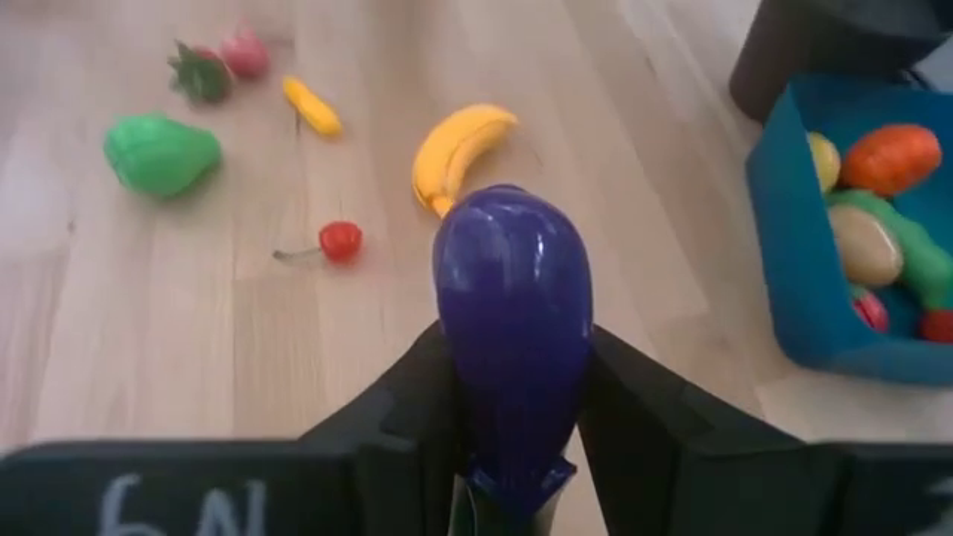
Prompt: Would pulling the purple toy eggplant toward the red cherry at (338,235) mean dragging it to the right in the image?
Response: no

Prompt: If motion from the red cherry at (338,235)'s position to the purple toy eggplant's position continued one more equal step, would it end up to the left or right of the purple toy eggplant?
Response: right

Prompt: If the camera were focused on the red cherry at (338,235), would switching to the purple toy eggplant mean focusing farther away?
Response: no

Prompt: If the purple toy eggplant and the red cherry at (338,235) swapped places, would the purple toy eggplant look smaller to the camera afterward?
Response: yes

